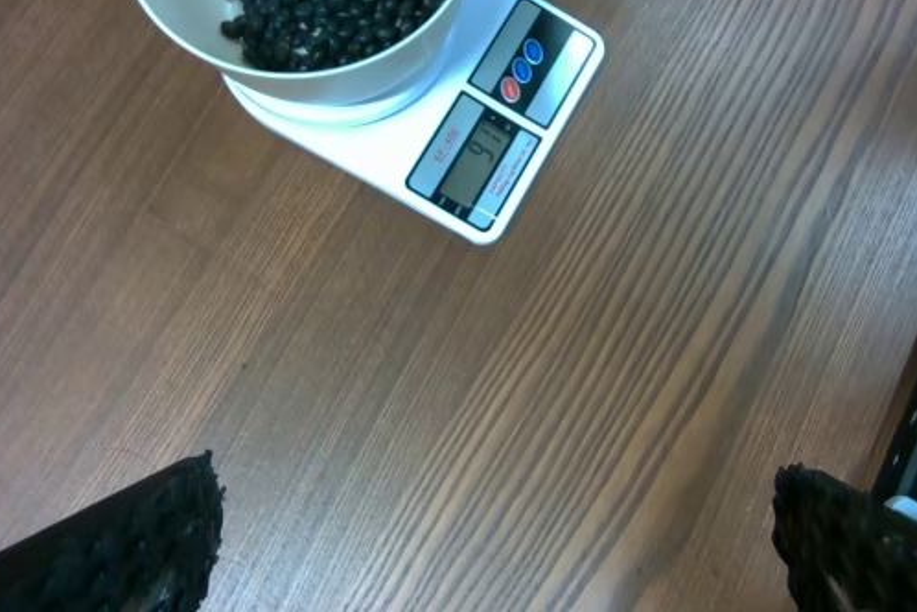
Q: What's the approach distance from the fingertips to the scale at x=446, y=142? Roughly is fine.
A: About 0.27 meters, forward only.
Q: With a tolerance of 0.02 meters, is the gripper pointed at the scale?
A: No
